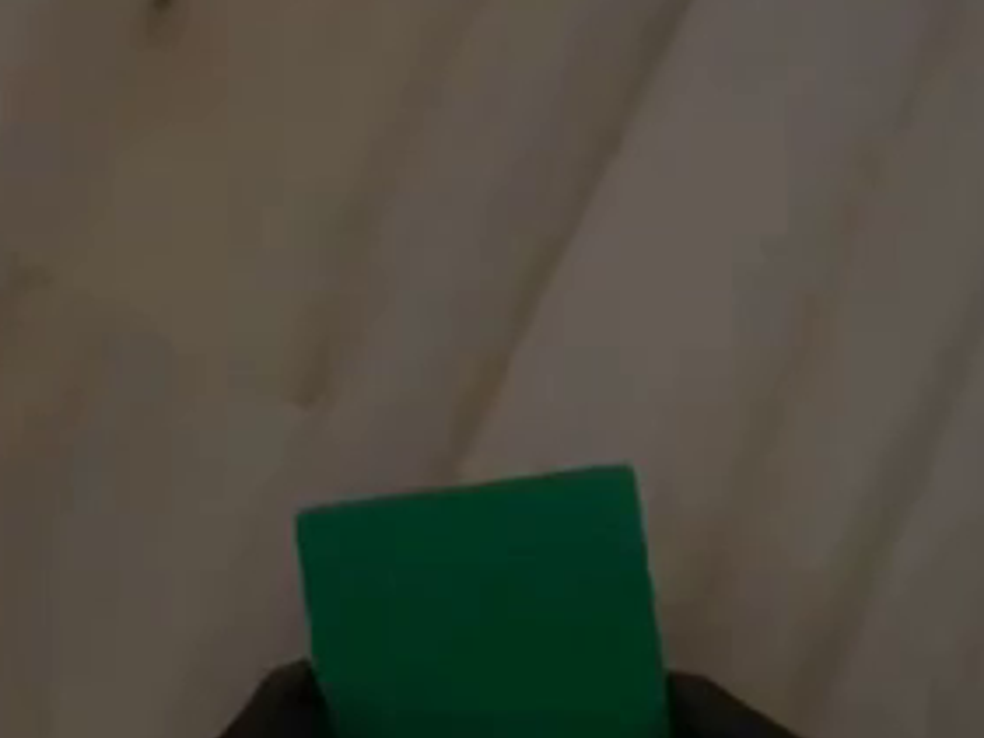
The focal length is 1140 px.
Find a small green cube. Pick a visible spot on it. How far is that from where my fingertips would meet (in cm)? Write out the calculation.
Where the fingertips would meet: at (509, 737), depth ≈ 11.0 cm
Small green cube: at (477, 585), depth ≈ 10.1 cm
Ahead = object depth − fingertip depth = 10.1 − 11.0 = -0.9 cm
Right of the fingertips ≈ -0.4 cm
Down from the fingertips ≈ -1.5 cm
Total distance = √(ahead² + right² + down²) = √((-0.9)² + (-0.4)² + (-1.5)²) = 1.8 cm
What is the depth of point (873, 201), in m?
0.148
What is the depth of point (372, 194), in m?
0.151
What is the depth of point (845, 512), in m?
0.147
